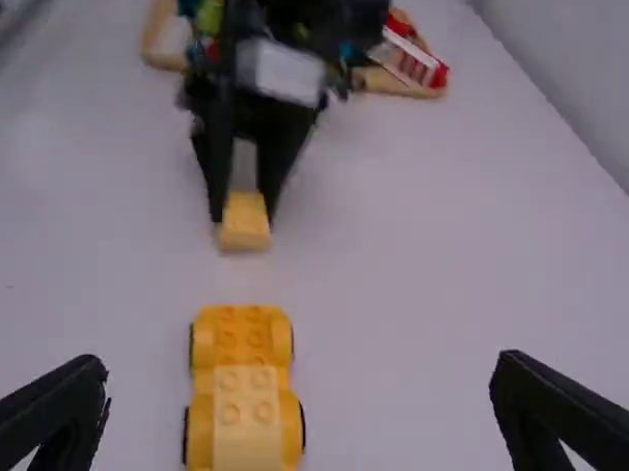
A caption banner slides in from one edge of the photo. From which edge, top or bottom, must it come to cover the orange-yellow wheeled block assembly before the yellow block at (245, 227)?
bottom
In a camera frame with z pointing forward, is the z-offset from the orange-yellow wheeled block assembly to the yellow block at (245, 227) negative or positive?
positive
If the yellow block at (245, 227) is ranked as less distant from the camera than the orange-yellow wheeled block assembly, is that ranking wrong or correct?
wrong
